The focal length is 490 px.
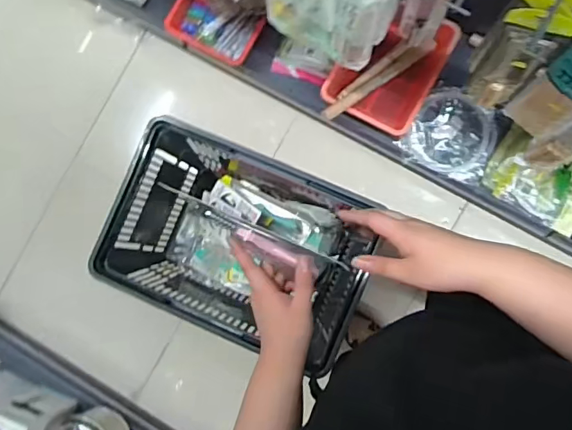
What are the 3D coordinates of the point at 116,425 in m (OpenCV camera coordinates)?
(-0.487, 0.601, 1.404)

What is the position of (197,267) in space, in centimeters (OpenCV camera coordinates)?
(-19.8, 11.7, 109.5)

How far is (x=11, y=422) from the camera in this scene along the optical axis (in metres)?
1.302

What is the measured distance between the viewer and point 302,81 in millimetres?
1526

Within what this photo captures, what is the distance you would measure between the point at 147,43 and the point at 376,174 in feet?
3.321

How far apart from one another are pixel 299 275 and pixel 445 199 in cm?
156.8

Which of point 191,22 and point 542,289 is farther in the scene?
point 191,22

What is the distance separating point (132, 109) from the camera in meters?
1.907

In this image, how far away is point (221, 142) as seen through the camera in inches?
37.10

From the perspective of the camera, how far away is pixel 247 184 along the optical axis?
109.3cm

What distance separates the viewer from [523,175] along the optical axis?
1.322 m

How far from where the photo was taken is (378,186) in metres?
2.026

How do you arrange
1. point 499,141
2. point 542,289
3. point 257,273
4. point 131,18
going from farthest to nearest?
point 131,18 > point 499,141 > point 257,273 > point 542,289

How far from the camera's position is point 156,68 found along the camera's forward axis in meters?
1.895

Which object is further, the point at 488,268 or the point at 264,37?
the point at 264,37

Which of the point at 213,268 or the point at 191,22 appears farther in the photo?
the point at 191,22

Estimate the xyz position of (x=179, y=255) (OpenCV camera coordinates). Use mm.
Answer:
(-250, 96, 1149)

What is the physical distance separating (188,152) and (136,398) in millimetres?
1008

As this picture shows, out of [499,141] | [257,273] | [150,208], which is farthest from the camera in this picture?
[499,141]

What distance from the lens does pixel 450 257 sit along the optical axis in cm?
48.2

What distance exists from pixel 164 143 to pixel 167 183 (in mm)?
85

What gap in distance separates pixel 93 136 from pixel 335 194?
4.104 feet

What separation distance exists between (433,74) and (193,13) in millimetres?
731
